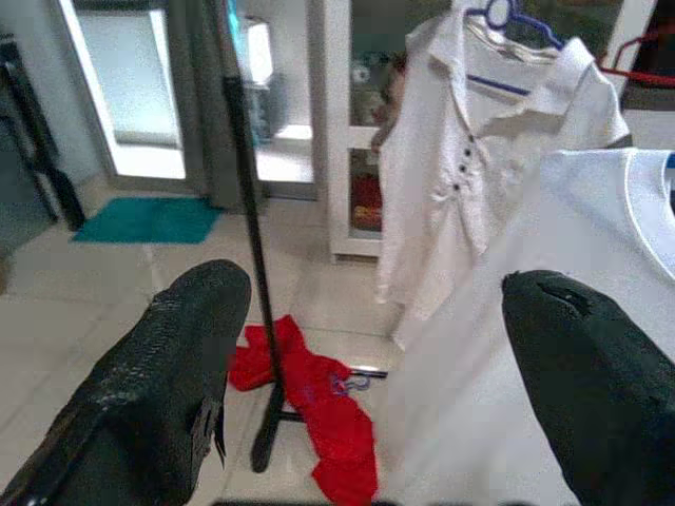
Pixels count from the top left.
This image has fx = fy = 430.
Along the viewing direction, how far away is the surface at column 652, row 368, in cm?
6.2 centimetres
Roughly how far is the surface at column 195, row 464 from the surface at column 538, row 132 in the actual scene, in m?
0.542 metres
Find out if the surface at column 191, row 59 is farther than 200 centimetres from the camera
no
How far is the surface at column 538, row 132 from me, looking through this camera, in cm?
51.0 centimetres
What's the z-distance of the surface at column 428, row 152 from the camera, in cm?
64.1 centimetres
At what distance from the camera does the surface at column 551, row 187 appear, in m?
0.342 metres
